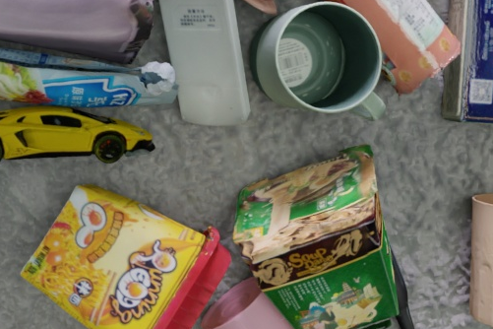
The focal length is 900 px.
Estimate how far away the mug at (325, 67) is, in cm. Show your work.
Opposite edges: (250, 59), (382, 59)
Actual size ≈ 10.5 cm
Size in the image = 382 - 250 = 132 px
Distance from the camera = focal length · actual size / size in the image = 900 · 10.5 / 132 = 71.6 cm
